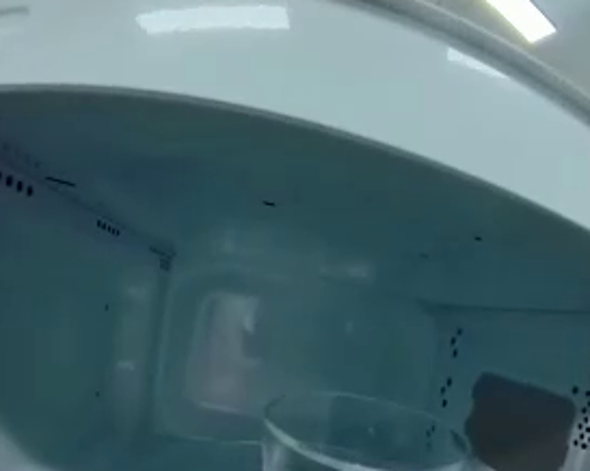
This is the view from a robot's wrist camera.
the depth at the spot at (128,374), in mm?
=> Somewhere near 253 millimetres.
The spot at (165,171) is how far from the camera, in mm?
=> 117 millimetres or so.
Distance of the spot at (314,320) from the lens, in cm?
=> About 31.4 centimetres from the camera.
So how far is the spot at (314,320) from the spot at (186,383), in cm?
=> Roughly 14.0 centimetres in a straight line.
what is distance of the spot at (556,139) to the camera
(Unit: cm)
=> Looks like 6.3 centimetres.
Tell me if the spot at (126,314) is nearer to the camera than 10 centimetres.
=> No
